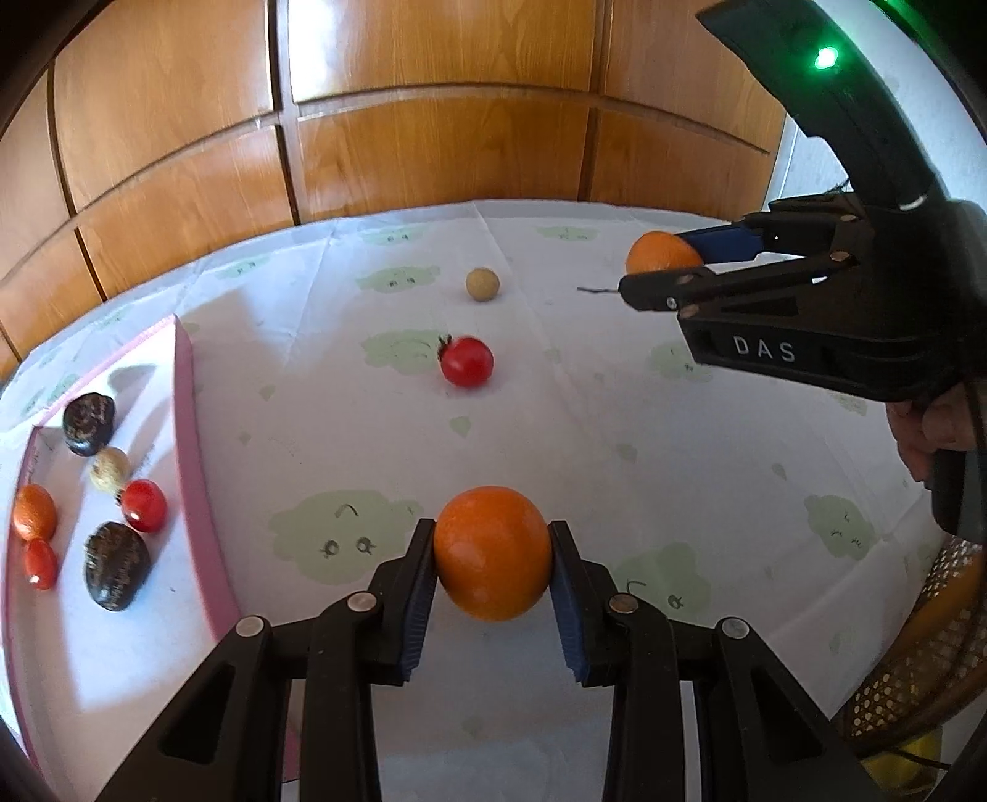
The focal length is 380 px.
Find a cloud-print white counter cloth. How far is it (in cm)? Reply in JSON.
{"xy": [769, 502], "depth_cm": 16.3}
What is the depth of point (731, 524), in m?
0.155
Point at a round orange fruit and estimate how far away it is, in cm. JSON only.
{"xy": [491, 544], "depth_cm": 9.5}
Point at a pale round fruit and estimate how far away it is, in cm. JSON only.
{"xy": [481, 282], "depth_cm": 25.9}
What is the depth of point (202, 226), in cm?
34.2
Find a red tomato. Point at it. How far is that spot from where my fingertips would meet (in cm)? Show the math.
Where the fingertips would meet: at (489, 528), depth: about 13.1 cm
Red tomato: at (464, 358), depth: about 19.6 cm
Ahead = object depth - fingertip depth = 19.6 - 13.1 = 6.5 cm
Right of the fingertips: about -1.3 cm
Down from the fingertips: about -7.2 cm
Distance = sqrt(ahead^2 + right^2 + down^2) = sqrt(6.5^2 + (-1.3)^2 + (-7.2)^2) = 9.8 cm
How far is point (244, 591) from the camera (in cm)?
12.5
